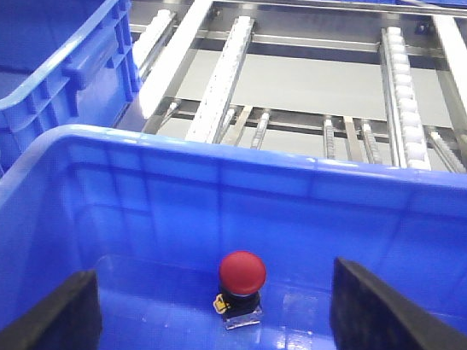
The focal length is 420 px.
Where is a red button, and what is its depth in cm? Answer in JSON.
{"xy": [242, 271], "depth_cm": 33.1}
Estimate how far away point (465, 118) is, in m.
0.585
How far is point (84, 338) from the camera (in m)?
0.104
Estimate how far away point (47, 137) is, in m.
0.325
